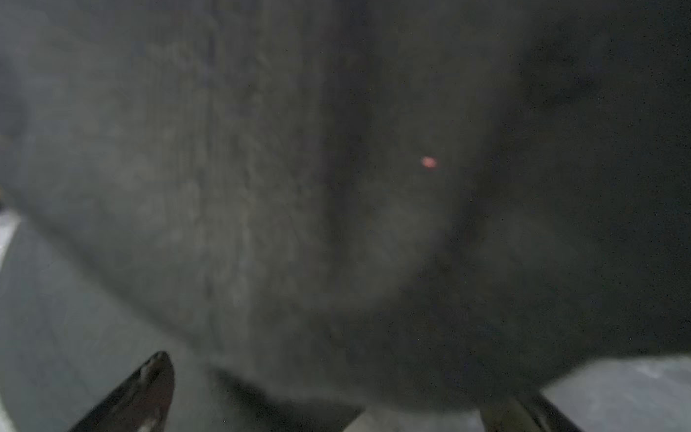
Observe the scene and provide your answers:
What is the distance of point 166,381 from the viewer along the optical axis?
0.309 ft

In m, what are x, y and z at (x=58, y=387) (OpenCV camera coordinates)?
(-0.128, 0.071, 0.144)

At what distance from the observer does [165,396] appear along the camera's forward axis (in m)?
0.095

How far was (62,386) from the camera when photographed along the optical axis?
0.144m

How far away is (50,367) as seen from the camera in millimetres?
146

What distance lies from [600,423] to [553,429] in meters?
0.047

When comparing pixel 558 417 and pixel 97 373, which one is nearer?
pixel 558 417

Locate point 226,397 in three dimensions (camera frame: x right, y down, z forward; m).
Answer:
(-0.047, 0.065, 0.131)

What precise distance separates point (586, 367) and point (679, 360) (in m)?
0.025

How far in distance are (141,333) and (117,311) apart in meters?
0.016

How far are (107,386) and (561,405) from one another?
171 millimetres

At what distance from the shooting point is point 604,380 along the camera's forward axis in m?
0.112

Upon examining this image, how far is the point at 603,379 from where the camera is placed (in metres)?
0.112

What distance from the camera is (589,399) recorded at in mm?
112

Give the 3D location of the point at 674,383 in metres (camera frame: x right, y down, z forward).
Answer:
(0.095, 0.045, 0.108)

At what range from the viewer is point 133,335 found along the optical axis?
141 mm

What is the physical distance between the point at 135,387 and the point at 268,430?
0.199 ft

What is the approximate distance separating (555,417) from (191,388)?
122 mm

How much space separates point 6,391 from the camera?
150 mm
